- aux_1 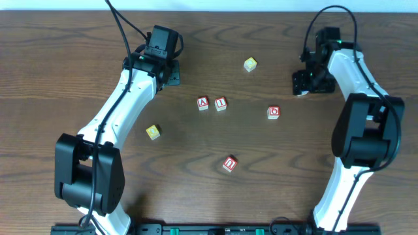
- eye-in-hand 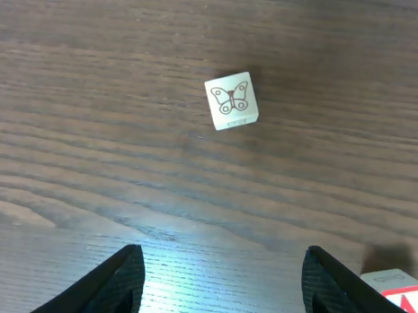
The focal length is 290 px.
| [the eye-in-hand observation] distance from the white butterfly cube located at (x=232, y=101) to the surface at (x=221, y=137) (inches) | 1.5 |
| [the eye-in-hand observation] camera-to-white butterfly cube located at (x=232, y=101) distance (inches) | 7.5 |
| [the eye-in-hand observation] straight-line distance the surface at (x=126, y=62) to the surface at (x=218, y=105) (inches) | 3.6 |
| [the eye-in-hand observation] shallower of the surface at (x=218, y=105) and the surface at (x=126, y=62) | surface at (x=218, y=105) |
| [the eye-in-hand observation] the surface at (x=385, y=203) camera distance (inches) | 8.2 |
